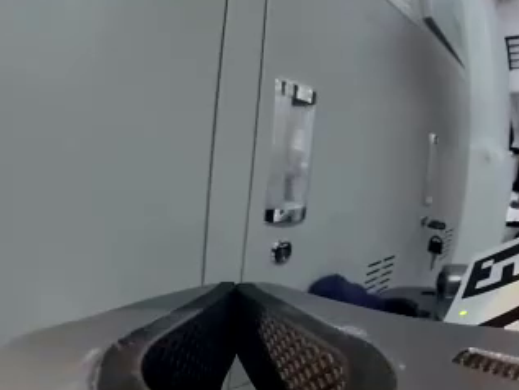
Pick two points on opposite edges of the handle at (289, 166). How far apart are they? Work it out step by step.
True span ≈ 11.3 cm
Opposite edges: (285, 224), (296, 82)
Span in the image = √((296 - 285)² + (224 - 82)²) = 142 px
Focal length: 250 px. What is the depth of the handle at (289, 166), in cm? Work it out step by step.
Depth = focal length × true span / span in the image = 250 × 11.3 / 142 = 19.9 cm
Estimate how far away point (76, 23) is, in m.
0.113
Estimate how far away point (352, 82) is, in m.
0.216
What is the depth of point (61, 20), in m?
0.109
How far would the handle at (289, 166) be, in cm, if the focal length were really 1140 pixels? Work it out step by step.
Depth = focal length × true span / span in the image = 1140 × 11.3 / 142 = 90.7 cm
